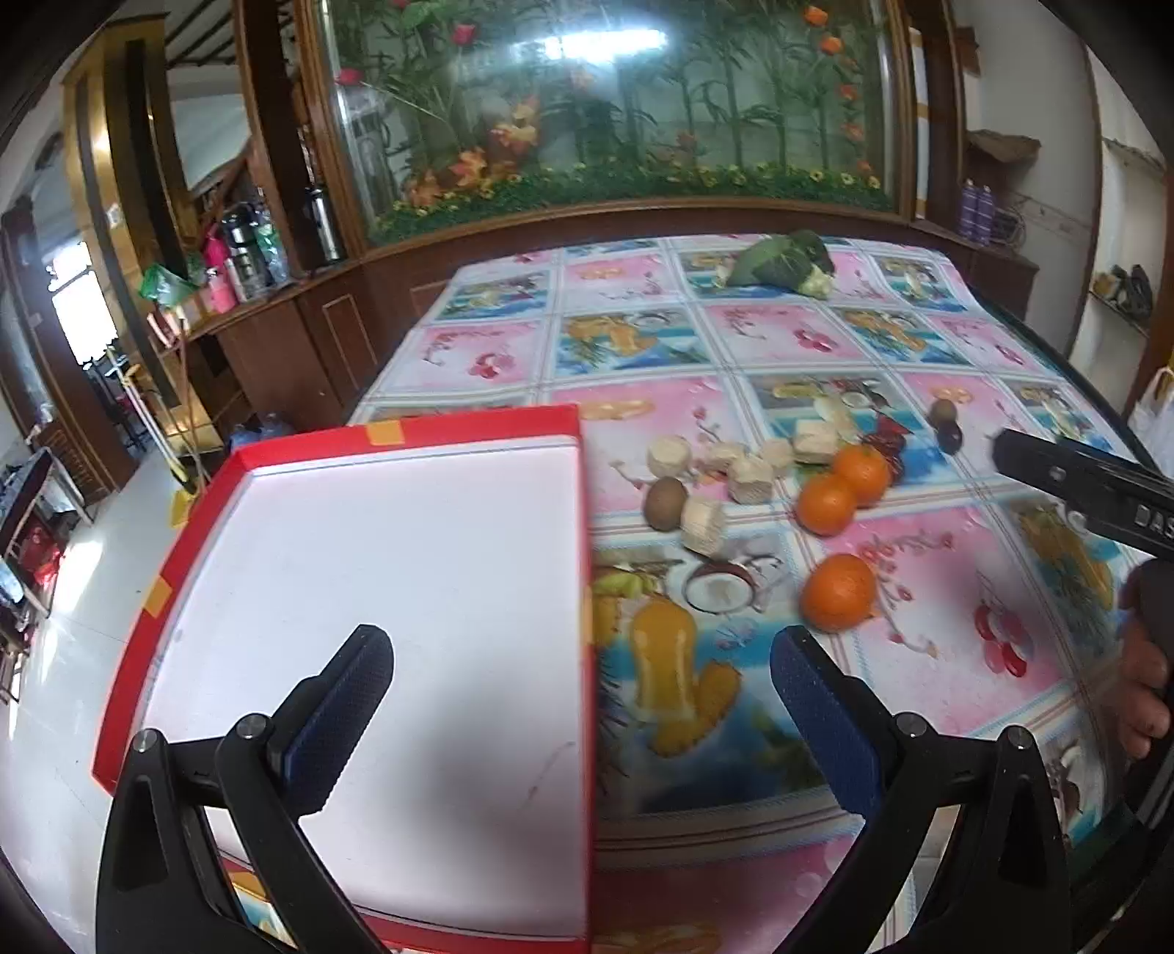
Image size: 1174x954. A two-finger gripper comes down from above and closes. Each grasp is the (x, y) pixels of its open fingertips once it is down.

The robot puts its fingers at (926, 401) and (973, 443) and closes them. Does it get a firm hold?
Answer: Yes

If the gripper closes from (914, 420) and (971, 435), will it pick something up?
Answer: Yes

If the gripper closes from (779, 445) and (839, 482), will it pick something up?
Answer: No

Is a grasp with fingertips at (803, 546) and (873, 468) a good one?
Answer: Yes

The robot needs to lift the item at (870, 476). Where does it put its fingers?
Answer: [[803, 470], [873, 530]]

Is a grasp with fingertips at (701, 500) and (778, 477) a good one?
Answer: Yes

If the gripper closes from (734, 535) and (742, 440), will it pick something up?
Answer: No

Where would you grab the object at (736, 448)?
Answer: [[698, 493], [778, 475]]

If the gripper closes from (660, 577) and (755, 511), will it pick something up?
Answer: No

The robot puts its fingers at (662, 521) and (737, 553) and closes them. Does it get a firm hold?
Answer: Yes

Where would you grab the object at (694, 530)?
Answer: [[666, 526], [738, 545]]

